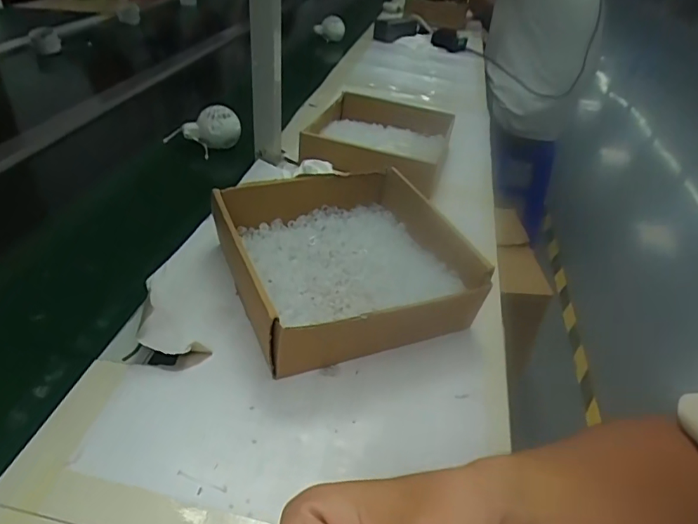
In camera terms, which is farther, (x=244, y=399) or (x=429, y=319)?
(x=429, y=319)

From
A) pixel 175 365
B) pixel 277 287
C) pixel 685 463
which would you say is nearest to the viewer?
pixel 685 463

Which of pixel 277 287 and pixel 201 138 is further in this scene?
pixel 201 138

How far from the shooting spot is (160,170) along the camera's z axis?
5.604ft

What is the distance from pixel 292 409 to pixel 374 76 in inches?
36.69

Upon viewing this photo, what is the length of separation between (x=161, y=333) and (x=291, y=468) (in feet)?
0.506

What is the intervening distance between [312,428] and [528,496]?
0.586 feet

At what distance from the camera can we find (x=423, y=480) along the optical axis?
0.220m

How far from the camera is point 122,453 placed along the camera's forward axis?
1.113 ft

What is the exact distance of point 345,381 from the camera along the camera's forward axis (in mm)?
413

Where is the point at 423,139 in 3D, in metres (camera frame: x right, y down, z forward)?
(0.113, -0.187, 0.756)

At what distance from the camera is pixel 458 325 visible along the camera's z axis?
0.466m

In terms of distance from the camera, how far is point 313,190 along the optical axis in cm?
55.0

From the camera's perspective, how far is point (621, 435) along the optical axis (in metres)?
0.322

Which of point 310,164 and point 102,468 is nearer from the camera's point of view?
point 102,468

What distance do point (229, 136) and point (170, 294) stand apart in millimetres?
355

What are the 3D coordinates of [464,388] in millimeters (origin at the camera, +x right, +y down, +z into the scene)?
(98, 107, 419)

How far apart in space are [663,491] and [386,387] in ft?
0.649

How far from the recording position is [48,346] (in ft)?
1.371

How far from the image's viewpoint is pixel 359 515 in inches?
7.62

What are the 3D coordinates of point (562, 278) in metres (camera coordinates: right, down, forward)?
(0.817, 0.063, 1.897)

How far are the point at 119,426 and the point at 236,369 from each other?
0.096m

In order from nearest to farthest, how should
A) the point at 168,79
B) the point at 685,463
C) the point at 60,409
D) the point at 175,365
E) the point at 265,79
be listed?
the point at 685,463, the point at 60,409, the point at 175,365, the point at 265,79, the point at 168,79
